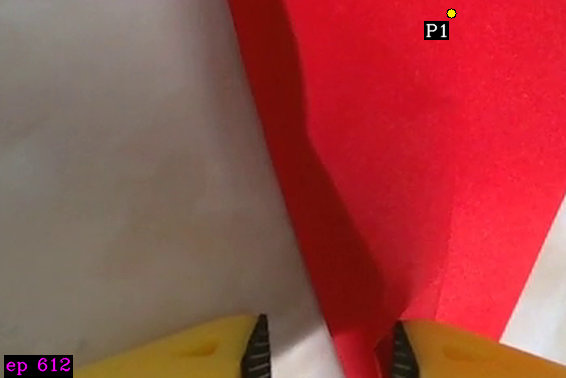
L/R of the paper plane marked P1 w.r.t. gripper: right
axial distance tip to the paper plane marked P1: 1.2 inches
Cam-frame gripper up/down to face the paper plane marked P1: up
